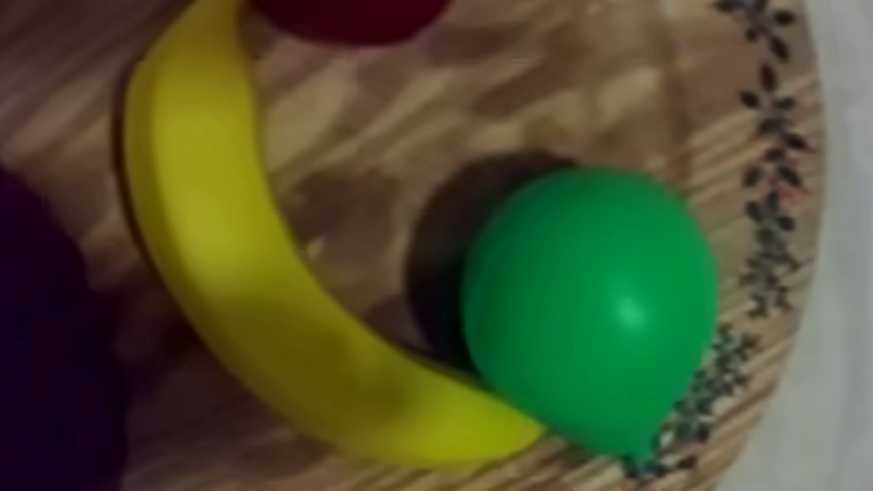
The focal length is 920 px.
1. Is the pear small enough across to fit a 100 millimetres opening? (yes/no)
Yes
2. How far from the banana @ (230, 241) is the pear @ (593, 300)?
Roughly 86 millimetres
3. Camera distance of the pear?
Roughly 209 millimetres
